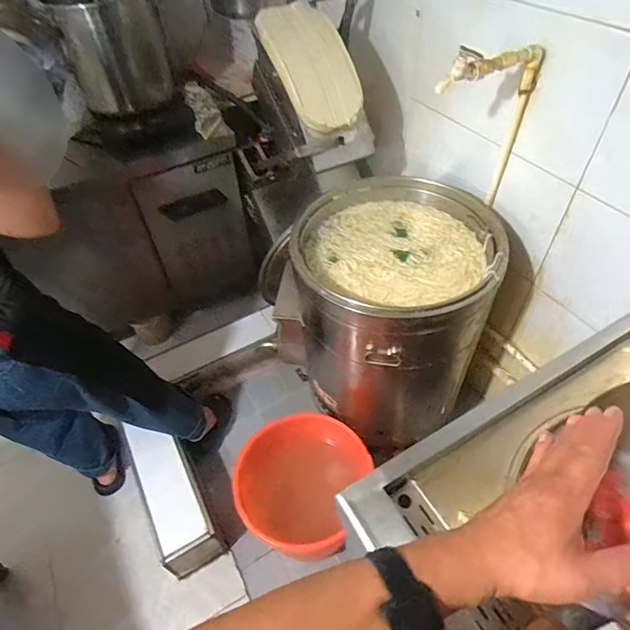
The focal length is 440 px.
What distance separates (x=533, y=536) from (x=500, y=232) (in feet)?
2.929

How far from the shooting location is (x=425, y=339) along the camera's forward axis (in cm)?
104.1

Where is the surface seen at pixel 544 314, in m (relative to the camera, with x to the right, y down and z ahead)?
(0.621, -0.001, 1.185)

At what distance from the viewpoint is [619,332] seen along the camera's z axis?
821 millimetres

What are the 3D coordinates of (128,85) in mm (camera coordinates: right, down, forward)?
(-554, -682, 1301)

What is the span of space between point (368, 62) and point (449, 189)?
1.733 ft

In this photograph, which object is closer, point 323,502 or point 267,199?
point 323,502

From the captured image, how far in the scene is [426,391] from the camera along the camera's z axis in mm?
1243

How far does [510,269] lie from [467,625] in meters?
0.880

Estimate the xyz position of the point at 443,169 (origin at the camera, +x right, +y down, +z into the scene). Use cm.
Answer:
(38.6, -43.8, 131.8)

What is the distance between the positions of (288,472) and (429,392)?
45.1 cm

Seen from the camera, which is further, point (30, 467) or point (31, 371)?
point (30, 467)

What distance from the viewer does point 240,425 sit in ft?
4.964

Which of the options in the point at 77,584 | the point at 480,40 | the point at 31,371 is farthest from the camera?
the point at 77,584

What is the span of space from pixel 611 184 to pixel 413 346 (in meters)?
0.532

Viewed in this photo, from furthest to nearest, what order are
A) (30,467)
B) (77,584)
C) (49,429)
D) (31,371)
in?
(30,467)
(77,584)
(49,429)
(31,371)

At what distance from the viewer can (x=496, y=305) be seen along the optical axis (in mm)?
1302

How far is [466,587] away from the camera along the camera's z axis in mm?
307

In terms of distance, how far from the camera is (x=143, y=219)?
4.497 ft

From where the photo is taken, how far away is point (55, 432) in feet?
3.845

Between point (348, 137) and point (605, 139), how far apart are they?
0.581 meters

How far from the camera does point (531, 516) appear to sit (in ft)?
1.055
